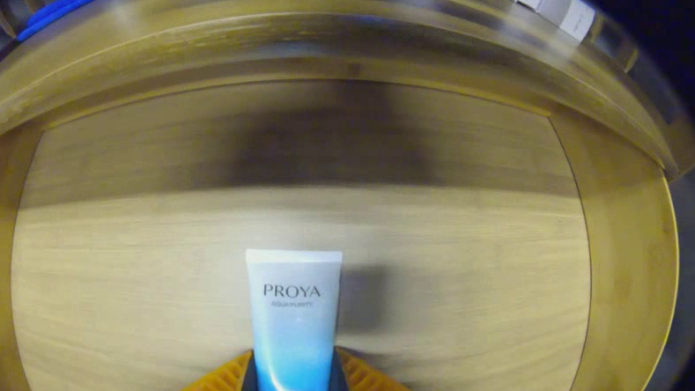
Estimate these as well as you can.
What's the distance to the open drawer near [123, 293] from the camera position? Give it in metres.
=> That's 0.113 metres.
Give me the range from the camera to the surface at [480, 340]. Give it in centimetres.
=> 13.5 centimetres from the camera.
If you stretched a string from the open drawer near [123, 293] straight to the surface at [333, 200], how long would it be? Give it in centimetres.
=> Straight line: 13.5 centimetres.
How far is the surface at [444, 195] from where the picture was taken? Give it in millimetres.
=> Close to 159 millimetres.
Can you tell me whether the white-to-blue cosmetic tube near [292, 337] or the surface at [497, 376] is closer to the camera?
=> The white-to-blue cosmetic tube near [292, 337] is the nearer one.
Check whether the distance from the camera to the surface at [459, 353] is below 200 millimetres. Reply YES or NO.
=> YES
